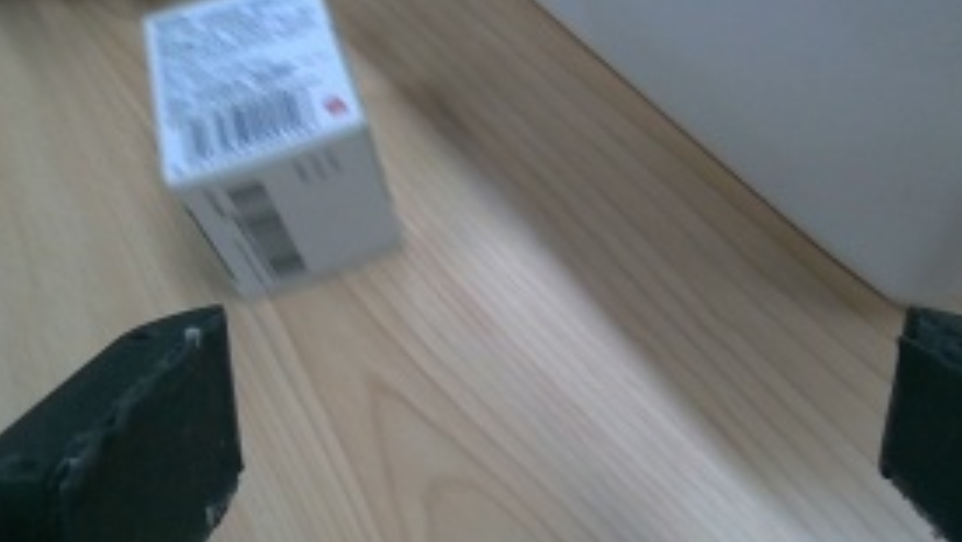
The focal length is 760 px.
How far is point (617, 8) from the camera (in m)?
0.207
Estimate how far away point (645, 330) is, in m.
0.183
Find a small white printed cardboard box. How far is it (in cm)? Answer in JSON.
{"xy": [274, 180], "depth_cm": 17.2}
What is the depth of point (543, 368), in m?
0.180
